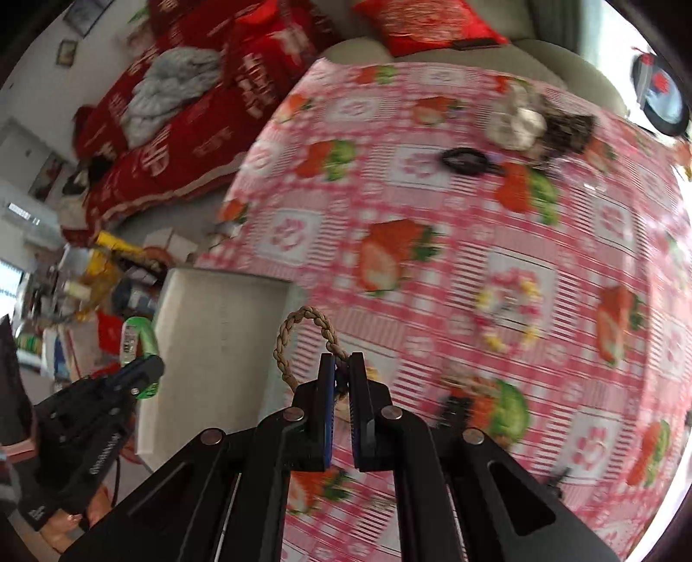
Prompt: What's the distance from my viewpoint to the spot at pixel (132, 295)?
Response: 0.54 m

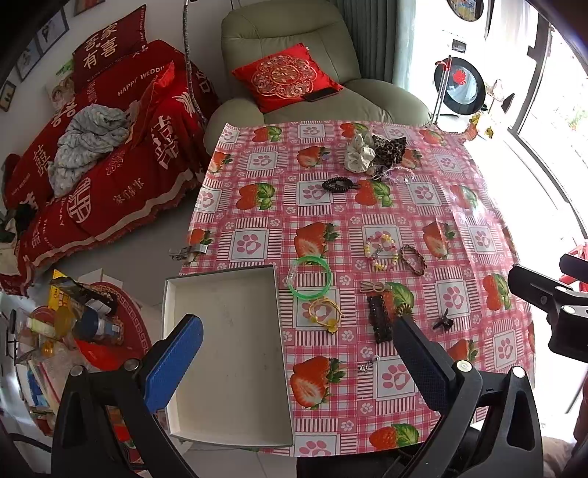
Prompt: What's the distance from my viewpoint to the spot at pixel (136, 157)?
Response: 0.84 m

